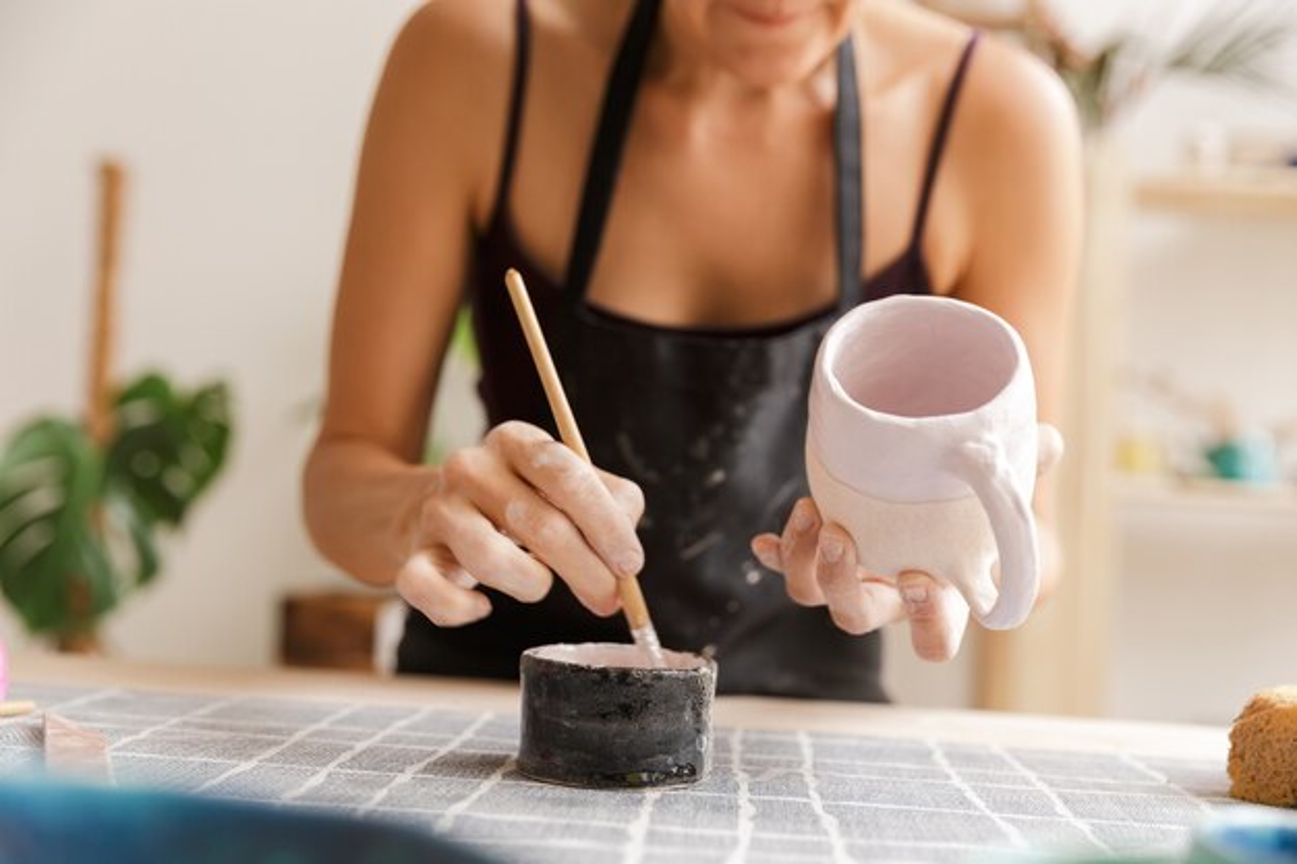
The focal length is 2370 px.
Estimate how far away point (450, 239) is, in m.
1.214
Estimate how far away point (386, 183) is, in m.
1.201
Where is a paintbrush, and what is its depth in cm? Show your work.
Position in the image: (579, 444)
Edge pixels: (512, 270), (657, 664)
Span in the image = √((657 - 512)² + (664 - 270)²) = 420 px
Physical span ≈ 16.6 cm
Distance from the camera = focal length · physical span / span in the image = 2370 · 16.6 / 420 = 93.7 cm
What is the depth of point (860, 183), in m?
1.223
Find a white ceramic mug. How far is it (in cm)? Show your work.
Position in the image: (931, 446)
Edge pixels: (877, 301), (997, 628)
Span in the image = √((997 - 877)² + (628 - 301)²) = 348 px
Physical span ≈ 12.7 cm
Distance from the camera = focal length · physical span / span in the image = 2370 · 12.7 / 348 = 86.5 cm
